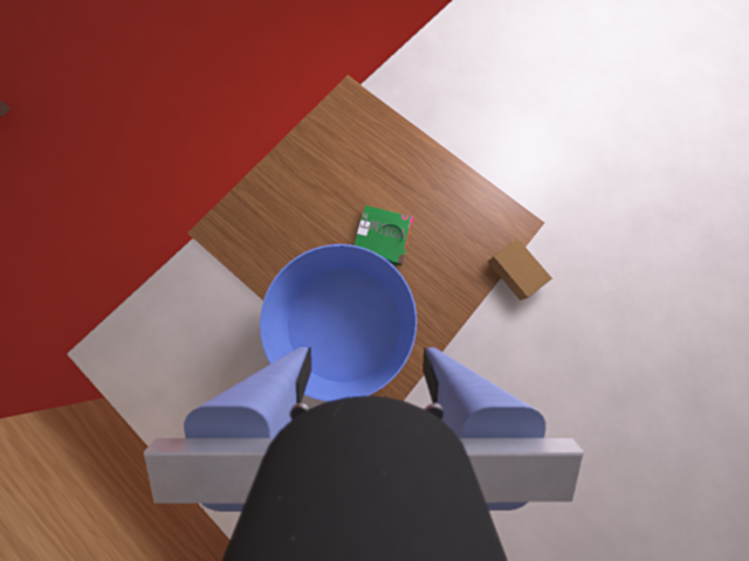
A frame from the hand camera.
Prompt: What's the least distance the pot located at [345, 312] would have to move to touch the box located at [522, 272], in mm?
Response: 128

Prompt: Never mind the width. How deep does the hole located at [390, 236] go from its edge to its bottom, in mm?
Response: 5

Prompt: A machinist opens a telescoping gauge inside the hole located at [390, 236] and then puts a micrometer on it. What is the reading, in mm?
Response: 34

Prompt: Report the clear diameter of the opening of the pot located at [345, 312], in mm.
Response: 164

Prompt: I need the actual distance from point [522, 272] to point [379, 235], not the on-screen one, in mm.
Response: 188

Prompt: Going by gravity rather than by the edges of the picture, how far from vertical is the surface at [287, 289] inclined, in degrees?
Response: 9

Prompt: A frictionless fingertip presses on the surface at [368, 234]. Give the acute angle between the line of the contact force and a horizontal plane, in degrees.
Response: 90

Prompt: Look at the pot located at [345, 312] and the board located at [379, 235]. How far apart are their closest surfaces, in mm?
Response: 18

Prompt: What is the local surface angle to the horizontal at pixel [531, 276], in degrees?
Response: 0

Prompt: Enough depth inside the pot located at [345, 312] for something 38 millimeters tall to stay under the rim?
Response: yes

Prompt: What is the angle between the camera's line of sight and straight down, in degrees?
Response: 11

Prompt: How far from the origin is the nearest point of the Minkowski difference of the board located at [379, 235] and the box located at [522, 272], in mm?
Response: 109

